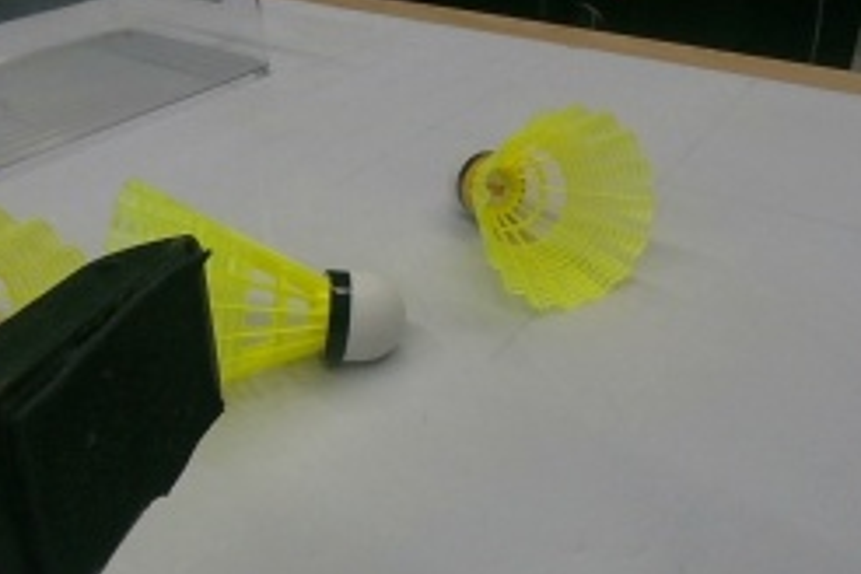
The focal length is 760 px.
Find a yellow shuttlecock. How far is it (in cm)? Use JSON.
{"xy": [554, 190], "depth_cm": 27.5}
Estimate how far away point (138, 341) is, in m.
0.07
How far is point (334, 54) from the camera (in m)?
0.47
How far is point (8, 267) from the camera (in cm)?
20.5
